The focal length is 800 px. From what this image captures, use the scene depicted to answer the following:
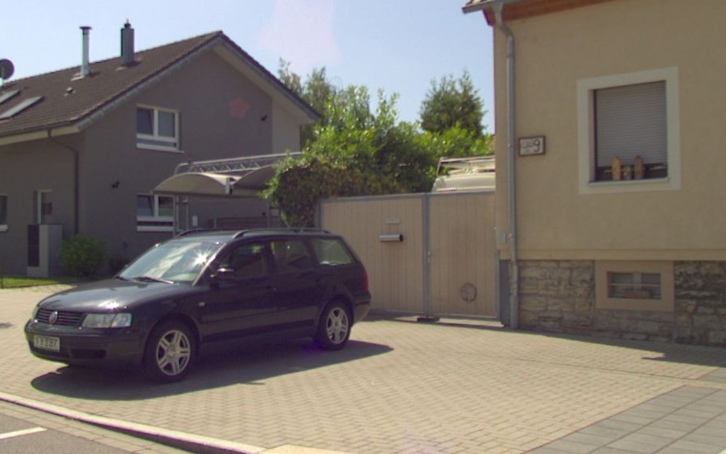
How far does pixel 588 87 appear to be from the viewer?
38.5 feet

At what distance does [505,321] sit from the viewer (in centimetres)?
1255

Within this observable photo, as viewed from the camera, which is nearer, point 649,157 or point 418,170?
point 649,157

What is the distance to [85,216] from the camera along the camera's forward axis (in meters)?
23.7

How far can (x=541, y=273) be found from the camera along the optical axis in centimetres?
1212

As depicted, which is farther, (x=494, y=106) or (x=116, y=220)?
(x=116, y=220)

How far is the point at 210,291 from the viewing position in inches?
329

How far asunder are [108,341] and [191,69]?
20.7 m

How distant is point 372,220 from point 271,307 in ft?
17.6

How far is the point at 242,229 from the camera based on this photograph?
29.5 metres

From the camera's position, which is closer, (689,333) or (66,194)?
(689,333)

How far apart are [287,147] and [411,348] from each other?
2110 cm

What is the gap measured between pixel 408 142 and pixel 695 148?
759 centimetres

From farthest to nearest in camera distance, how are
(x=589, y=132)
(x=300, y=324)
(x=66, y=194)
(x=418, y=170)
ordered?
(x=66, y=194), (x=418, y=170), (x=589, y=132), (x=300, y=324)

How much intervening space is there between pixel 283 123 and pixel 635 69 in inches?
855

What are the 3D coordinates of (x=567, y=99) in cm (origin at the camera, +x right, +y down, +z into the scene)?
(288, -178, 1192)

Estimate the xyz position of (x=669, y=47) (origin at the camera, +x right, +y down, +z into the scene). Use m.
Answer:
(4.00, -2.32, 11.15)

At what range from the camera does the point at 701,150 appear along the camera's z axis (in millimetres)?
10913

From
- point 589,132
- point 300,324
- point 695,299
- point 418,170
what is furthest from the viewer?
point 418,170

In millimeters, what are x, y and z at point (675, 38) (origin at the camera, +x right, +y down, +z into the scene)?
(4061, -2416, 11102)

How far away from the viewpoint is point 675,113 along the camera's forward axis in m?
11.1

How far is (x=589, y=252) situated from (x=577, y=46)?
2.85 metres

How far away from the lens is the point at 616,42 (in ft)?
37.9
